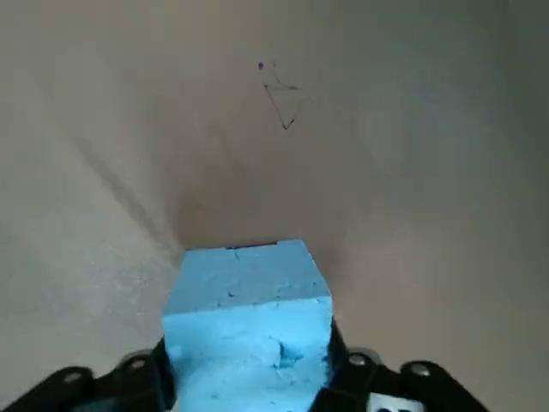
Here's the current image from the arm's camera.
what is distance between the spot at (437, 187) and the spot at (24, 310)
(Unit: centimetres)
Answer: 22.1
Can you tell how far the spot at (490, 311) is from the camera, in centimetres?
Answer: 19.9
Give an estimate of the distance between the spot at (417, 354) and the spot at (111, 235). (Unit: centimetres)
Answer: 18.7
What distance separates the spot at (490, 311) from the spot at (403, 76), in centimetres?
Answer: 14.9
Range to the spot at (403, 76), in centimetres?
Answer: 15.7
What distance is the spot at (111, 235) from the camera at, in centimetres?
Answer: 16.1
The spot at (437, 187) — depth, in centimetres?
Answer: 17.4
